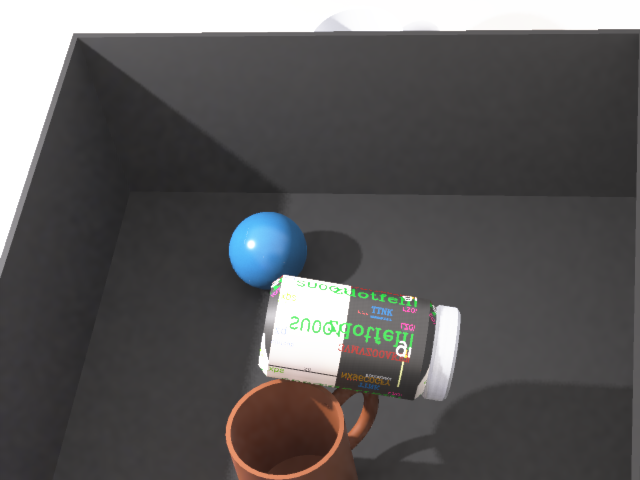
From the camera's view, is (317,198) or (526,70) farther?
(317,198)

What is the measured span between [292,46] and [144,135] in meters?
0.158

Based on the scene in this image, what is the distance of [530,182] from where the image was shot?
1.218 metres

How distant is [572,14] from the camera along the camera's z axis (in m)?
1.351

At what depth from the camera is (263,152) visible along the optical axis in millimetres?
1232

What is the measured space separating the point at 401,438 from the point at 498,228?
19.3 cm

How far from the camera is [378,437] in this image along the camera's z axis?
1112 millimetres

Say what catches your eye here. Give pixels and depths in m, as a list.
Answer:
- ball [267,249]: 1.166 m

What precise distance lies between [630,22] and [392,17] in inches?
8.76

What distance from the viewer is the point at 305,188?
1258 millimetres

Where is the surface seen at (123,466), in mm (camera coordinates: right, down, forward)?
(-135, 156, 1126)

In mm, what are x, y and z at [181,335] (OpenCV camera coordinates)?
(-101, 69, 1191)

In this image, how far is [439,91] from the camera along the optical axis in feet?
3.791

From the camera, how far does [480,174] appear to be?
3.997 feet

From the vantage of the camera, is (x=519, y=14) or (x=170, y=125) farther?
(x=519, y=14)

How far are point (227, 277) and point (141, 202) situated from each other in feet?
0.358

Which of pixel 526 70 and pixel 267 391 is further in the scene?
pixel 526 70

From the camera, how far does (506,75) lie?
1134 mm
